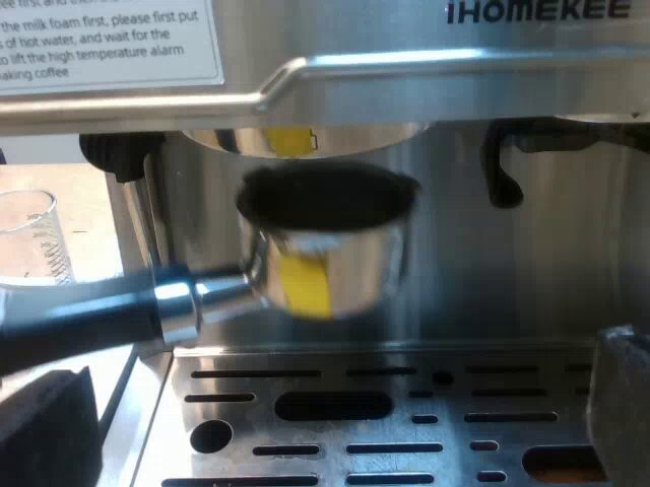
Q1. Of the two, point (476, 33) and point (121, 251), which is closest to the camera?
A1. Point (476, 33) is closer to the camera.

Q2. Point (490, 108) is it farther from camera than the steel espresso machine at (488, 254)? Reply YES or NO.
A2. NO.

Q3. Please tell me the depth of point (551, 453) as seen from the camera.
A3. Looks like 270 millimetres.

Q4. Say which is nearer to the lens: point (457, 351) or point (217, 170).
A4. The nearer one is point (217, 170).

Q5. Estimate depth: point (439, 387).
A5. I'd estimate 303 millimetres.

